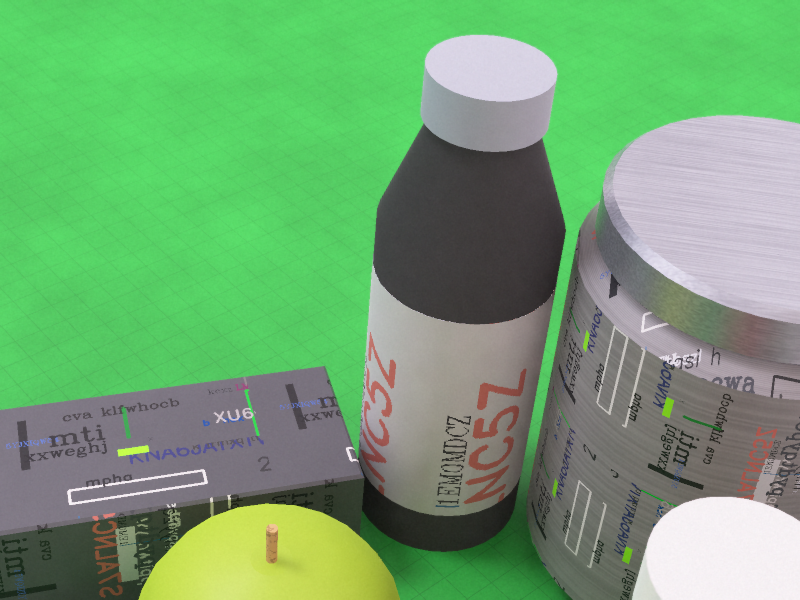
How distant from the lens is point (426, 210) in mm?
310

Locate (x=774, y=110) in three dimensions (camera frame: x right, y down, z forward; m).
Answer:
(0.161, -0.081, 0.575)

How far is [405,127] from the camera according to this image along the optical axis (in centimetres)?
54.3

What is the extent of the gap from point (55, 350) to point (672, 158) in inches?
8.24

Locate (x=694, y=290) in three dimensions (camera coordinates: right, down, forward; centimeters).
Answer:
(6.3, -0.2, 28.4)

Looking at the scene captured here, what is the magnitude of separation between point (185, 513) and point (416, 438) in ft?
0.20

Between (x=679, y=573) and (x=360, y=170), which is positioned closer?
(x=679, y=573)

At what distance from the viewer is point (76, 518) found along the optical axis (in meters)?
0.33

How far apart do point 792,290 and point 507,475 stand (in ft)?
0.35

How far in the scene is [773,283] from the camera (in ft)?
0.94

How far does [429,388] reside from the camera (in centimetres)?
33.5

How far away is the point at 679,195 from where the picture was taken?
1.013ft

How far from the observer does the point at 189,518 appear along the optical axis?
0.34 m

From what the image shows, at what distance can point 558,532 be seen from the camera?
0.35 m

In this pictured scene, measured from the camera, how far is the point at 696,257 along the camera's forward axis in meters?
0.29

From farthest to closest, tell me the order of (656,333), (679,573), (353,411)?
1. (353,411)
2. (656,333)
3. (679,573)

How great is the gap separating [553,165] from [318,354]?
148mm

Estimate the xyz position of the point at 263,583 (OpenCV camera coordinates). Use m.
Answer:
(-0.029, 0.061, 0.287)

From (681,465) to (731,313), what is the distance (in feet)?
0.14

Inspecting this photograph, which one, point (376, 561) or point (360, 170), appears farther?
point (360, 170)

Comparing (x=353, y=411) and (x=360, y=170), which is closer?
(x=353, y=411)

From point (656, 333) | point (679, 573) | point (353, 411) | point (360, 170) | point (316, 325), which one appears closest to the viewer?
point (679, 573)

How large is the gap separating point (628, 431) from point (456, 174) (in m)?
0.07
